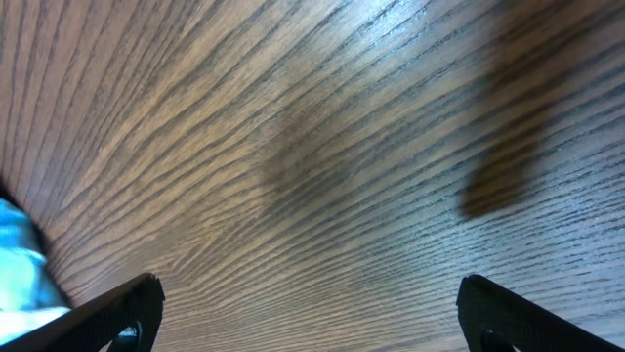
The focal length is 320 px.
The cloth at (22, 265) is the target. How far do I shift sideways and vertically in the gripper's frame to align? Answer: Left 9.1 inches, then down 3.9 inches.
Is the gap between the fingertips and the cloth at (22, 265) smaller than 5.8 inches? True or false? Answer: False.
